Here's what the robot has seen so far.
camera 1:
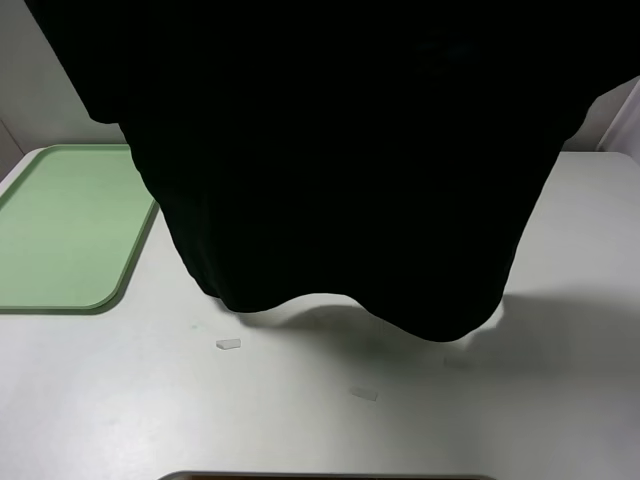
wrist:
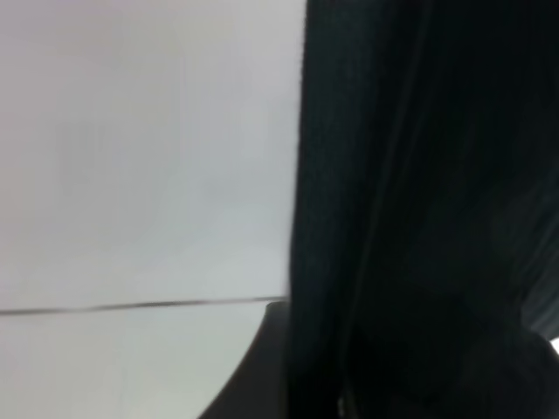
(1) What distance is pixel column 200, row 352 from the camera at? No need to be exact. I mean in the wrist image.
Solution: 63 cm
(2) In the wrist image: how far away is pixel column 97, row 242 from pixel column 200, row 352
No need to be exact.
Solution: 21 cm
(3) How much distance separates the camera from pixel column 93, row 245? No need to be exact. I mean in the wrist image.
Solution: 50 cm
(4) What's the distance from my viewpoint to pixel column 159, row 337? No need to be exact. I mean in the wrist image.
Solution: 58 cm
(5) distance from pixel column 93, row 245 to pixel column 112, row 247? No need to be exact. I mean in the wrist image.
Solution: 2 cm
